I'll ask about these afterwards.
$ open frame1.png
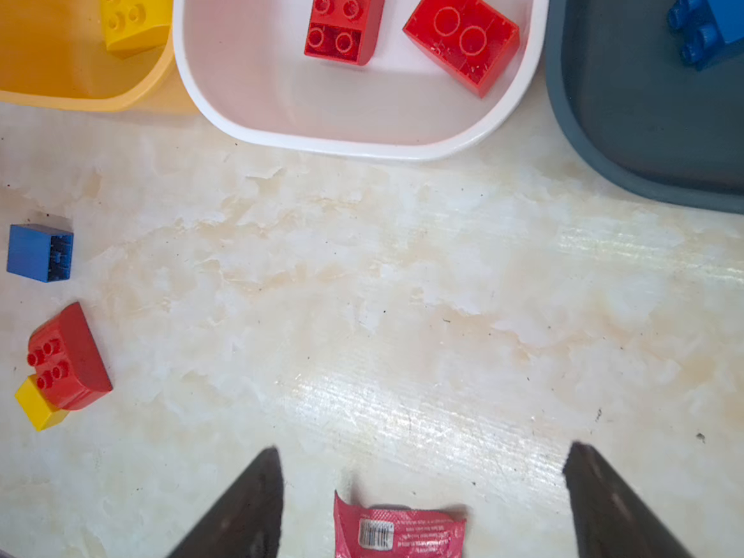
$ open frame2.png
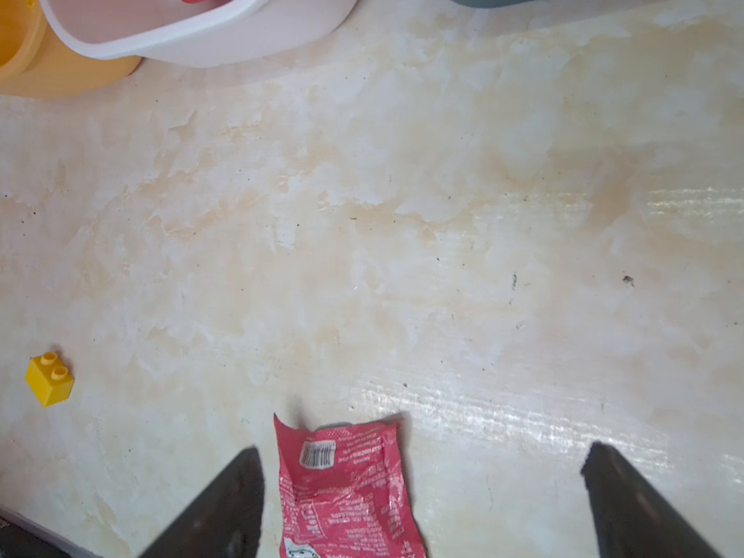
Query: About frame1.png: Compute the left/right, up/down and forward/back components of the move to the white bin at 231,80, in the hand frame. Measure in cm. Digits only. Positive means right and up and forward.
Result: [-9.3, 5.3, 16.0]
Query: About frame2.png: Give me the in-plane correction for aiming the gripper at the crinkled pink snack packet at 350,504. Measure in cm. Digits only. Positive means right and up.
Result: [-3.4, -11.7]
